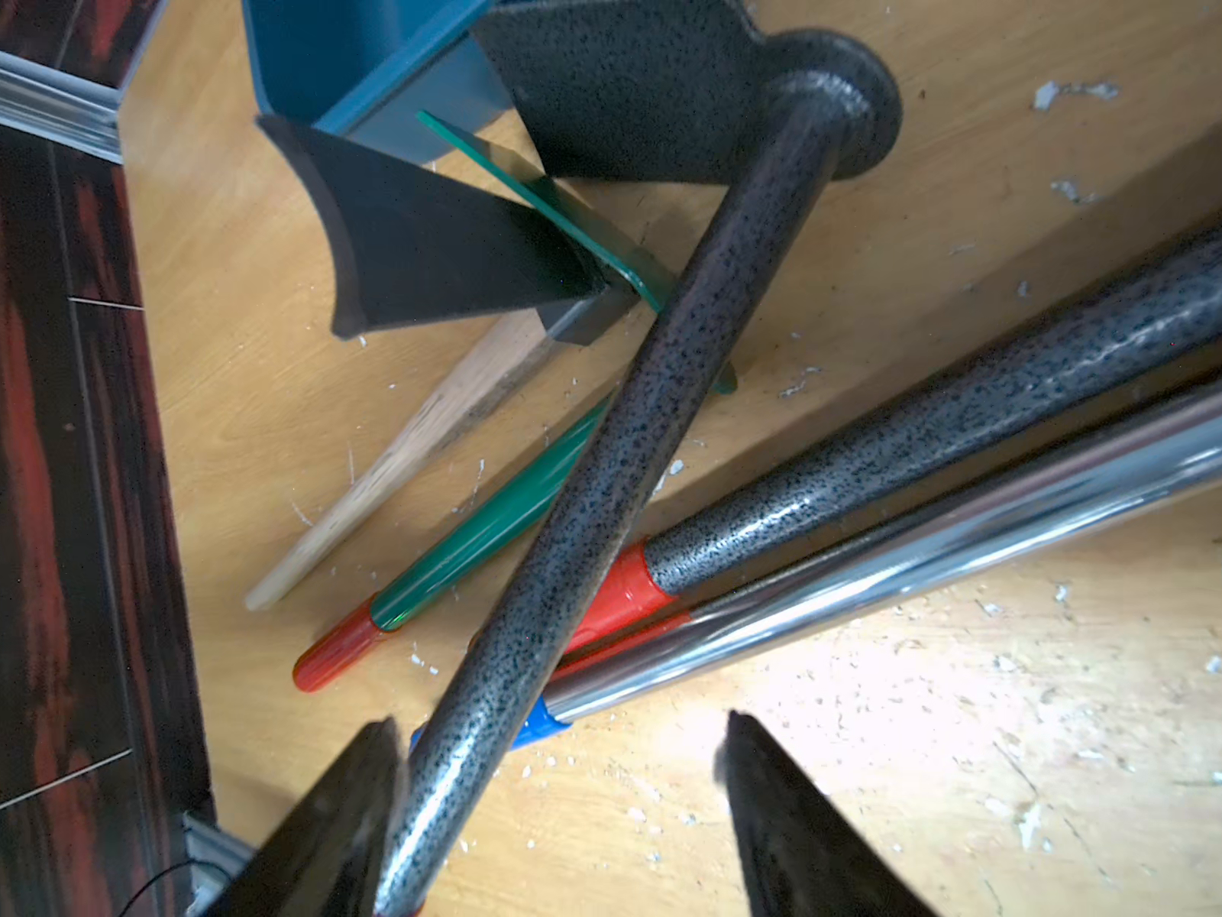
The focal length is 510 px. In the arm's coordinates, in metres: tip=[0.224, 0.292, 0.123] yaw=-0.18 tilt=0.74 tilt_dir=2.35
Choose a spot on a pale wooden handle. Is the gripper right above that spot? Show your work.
Pale wooden handle: at (509, 354)
Going straight down, the gripper lands at: (723, 601)
Gap right in the image ≈ -0.092 m
Gap up in the image ≈ 0.082 m
Image right, in the arm's axes = (cos(yaw), sin(yaw)) = (cos(-0.18), sin(-0.18)) = (0.984, -0.179)
Image up, in the arm's axes = (-sin(yaw), cos(yaw)) = (0.179, 0.984)
Move = gap right × image right + gap up × image up = -0.092 × (0.984, -0.179) + 0.082 × (0.179, 0.984) = (-0.076, 0.097) m
Goal = tip + move = (0.224, 0.292) + (-0.076, 0.097) = (0.148, 0.389) m
Length of the move = √((-0.076)² + 0.097²) = 0.123 m
Lined up (within 0.02 m)? 0.123 ≥ 0.02, so no
